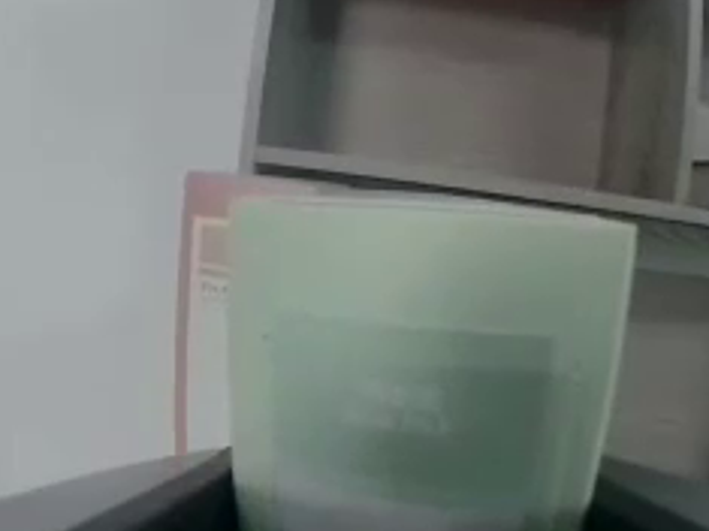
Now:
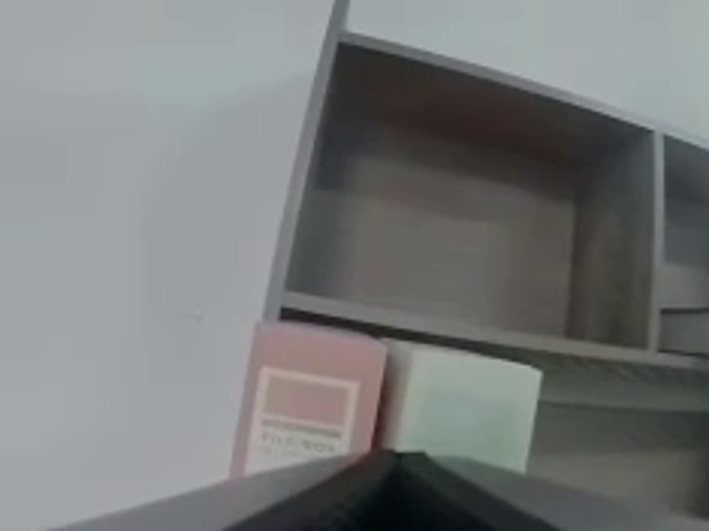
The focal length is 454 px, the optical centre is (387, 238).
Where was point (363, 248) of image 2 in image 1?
[362, 101]
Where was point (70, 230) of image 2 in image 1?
[85, 119]
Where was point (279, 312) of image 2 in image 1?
[253, 167]
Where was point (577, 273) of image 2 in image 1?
[609, 119]
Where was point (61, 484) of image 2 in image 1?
[107, 355]
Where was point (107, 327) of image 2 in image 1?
[128, 205]
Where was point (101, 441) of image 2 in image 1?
[136, 313]
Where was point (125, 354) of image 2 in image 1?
[147, 229]
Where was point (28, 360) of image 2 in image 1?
[65, 246]
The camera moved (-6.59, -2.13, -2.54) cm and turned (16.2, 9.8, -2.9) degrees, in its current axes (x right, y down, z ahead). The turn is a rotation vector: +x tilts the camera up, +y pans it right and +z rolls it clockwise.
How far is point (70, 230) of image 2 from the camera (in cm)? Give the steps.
In image 1: (85, 119)
Lens distortion: too large to triangulate
Depth by eye: about 41.9 cm
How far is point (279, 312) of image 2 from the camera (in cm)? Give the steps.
In image 1: (253, 167)
Lens distortion: small
With the camera's turn undone = (253, 167) rotated by (-16.2, -9.8, 2.9) degrees = (165, 287)
Disparity in x = 165 - 279 = -114 px
Pixels from centre = 165 - 387 = -222 px
Depth = (focal length * move right - pixels from centre * move ahead) / disparity = (454 * (-6.59) - (-222) * (-2.54)) / (-114) = (-2991.86 - 563.88) / (-114) = -3555.74 / (-114) = 31.2 cm
